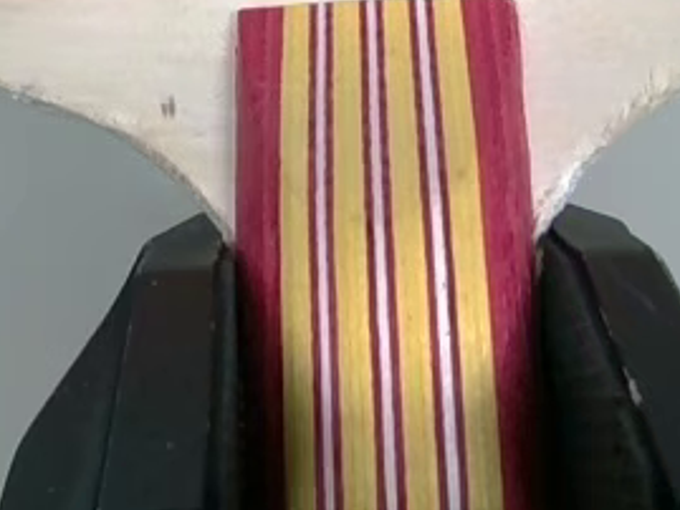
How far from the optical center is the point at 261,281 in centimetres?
7.9

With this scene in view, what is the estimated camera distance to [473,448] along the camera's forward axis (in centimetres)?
7.5

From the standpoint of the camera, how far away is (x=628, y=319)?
73 millimetres

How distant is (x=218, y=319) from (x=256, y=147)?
0.017 metres

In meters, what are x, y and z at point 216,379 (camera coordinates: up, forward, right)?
(-0.008, 0.069, -0.009)

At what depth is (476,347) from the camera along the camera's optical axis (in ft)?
0.252

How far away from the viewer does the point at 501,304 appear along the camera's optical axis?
0.079m

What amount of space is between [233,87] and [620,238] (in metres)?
0.036

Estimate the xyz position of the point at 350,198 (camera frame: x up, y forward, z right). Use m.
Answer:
(0.005, 0.079, 0.001)

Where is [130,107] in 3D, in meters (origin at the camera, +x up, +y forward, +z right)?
(0.014, 0.093, -0.020)

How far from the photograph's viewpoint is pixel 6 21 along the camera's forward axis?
0.095m

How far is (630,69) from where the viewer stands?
0.091m

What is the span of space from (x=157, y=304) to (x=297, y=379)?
12 mm

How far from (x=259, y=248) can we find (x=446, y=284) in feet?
0.049

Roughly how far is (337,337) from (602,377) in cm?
1.9

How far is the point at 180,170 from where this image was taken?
91mm

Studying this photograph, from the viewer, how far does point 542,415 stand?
0.260 feet
